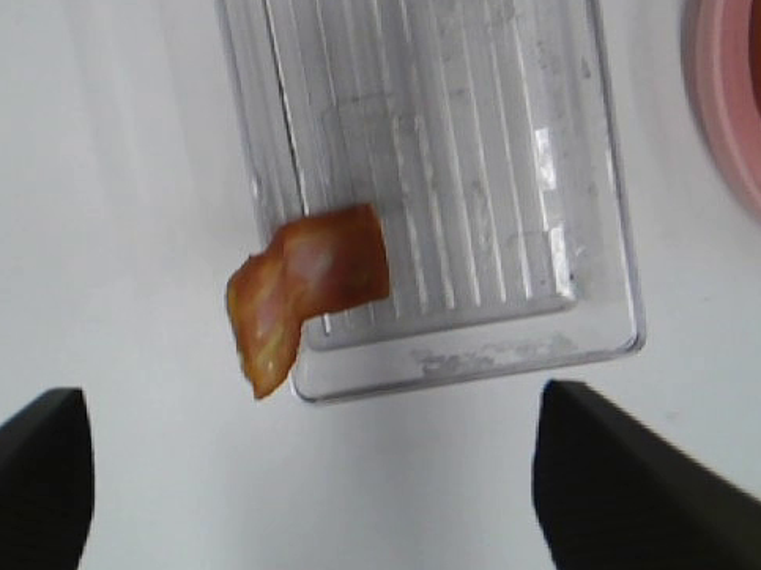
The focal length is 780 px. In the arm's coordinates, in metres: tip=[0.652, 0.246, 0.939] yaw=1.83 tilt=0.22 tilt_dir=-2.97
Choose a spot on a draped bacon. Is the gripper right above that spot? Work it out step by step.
Draped bacon: pixel (306, 279)
Where the gripper would land: (291, 245)
Gap right in the image ≈ 0.007 m
Gap up in the image ≈ -0.016 m
Image right, in the arm's axes = (cos(yaw), sin(yaw)) = (cos(1.83), sin(1.83)) = (-0.256, 0.967)
Image up, in the arm's axes = (-sin(yaw), cos(yaw)) = (-0.967, -0.256)
Move = gap right × image right + gap up × image up = 0.007 × (-0.256, 0.967) + (-0.016) × (-0.967, -0.256) = (0.014, 0.011) m
New position = tip + move = (0.652, 0.246) + (0.014, 0.011) = (0.666, 0.257) m
Length of the move = √(0.014² + 0.011²) = 0.018 m
Lined up (within 0.02 m)? 0.018 < 0.02, so yes
